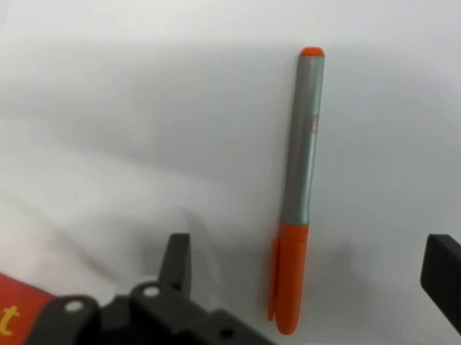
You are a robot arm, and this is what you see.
The range from the camera to the orange cap at <290, 243> is twenty centimetres.
